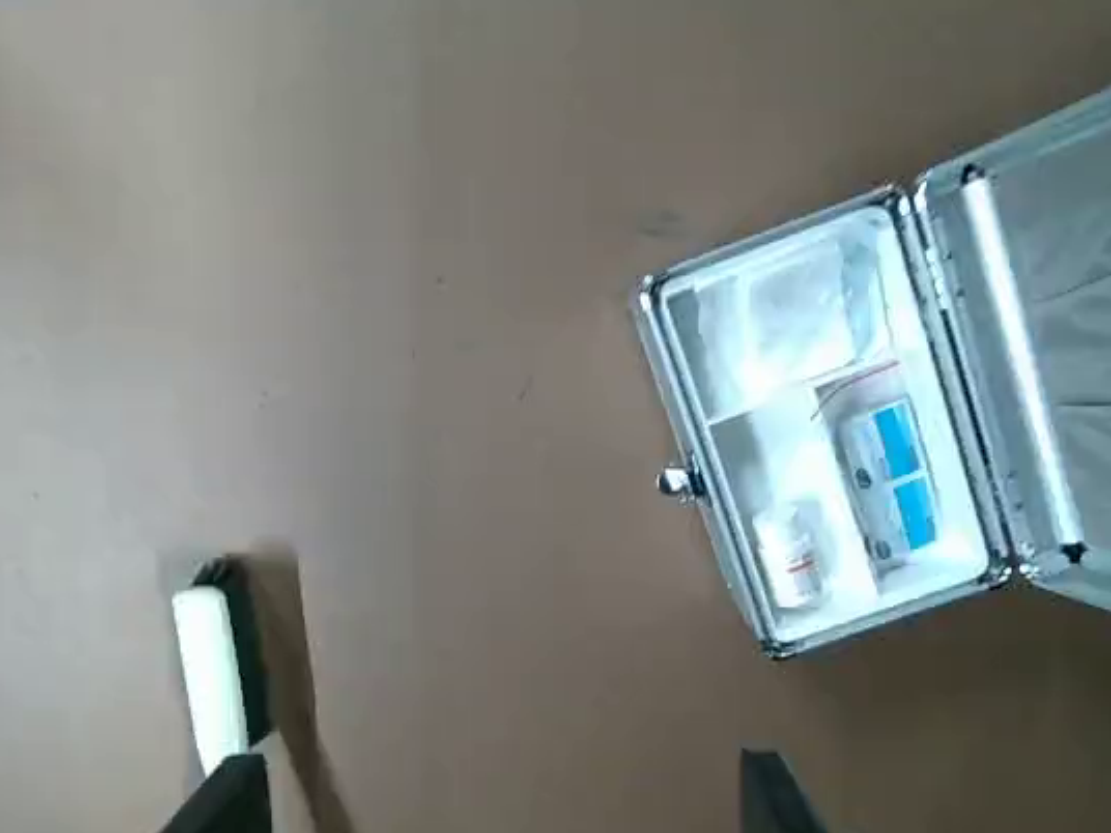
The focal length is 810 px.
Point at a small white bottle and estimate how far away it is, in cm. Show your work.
Pixel: (786, 548)
Edge pixels: (772, 508), (805, 606)
Size in pixels = √((805 − 772)² + (606 − 508)²) = 103 px
Actual size ≈ 6.5 cm
Depth = focal length × actual size / size in pixels = 810 × 6.5 / 103 = 51.1 cm
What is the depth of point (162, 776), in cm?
65.0
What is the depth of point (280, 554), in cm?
61.7
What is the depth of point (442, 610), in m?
0.622
